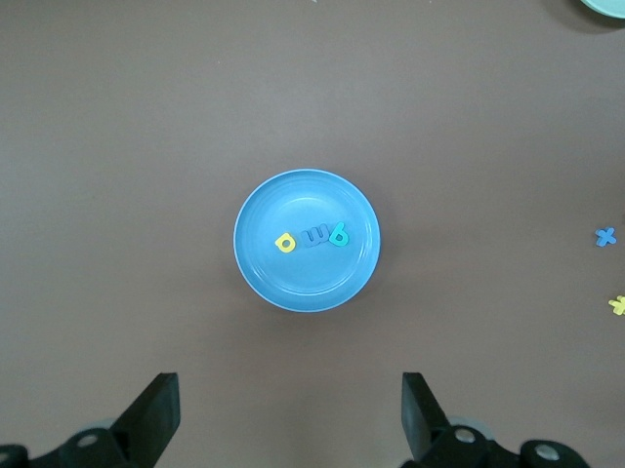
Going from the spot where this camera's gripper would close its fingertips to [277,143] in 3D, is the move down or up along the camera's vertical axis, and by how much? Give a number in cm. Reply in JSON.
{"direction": "up", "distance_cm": 19.1}

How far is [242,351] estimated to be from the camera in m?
0.564

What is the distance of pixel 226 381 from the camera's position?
57.1cm

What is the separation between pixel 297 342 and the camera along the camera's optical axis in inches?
22.16

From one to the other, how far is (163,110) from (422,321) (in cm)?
47.0

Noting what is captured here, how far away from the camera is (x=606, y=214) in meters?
0.539

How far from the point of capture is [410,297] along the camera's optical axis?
21.83 inches

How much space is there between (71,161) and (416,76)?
1.578 feet

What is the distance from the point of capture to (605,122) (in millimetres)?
517

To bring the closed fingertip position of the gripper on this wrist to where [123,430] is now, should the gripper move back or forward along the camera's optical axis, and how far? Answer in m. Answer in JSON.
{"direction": "back", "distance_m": 0.051}

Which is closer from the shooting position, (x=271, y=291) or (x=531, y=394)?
(x=271, y=291)

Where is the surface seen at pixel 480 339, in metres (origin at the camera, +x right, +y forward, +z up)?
(0.249, 0.568, -0.153)

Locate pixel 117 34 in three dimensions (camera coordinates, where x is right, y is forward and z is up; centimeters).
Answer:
(-25.7, 48.7, 26.5)

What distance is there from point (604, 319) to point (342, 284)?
403 mm

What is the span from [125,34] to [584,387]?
0.836m

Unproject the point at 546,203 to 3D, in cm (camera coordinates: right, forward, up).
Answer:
(32.9, 53.5, 5.0)

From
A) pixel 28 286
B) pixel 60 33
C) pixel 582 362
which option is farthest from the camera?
pixel 582 362

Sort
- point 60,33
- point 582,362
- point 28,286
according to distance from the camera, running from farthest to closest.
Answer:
1. point 582,362
2. point 28,286
3. point 60,33

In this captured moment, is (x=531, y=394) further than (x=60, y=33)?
Yes

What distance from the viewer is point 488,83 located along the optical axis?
506 millimetres

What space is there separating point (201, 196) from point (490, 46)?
1.438ft

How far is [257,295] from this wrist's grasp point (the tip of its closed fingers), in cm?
39.3

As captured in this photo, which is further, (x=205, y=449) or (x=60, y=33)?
(x=205, y=449)

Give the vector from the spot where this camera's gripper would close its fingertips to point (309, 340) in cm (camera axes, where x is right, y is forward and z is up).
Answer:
(0.1, 39.8, -9.0)

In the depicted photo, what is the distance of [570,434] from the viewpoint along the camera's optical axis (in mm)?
597

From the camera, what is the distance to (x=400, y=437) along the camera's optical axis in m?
0.592

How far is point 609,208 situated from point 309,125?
0.445m
